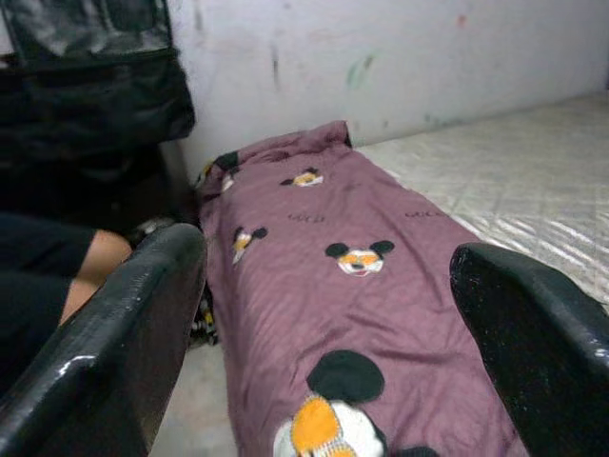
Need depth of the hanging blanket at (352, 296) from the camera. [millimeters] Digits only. 646
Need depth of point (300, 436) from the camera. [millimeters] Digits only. 457
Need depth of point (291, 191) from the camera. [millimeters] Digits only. 1085
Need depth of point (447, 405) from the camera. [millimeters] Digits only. 445
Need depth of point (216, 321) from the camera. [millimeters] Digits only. 1177
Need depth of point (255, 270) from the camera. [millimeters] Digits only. 779
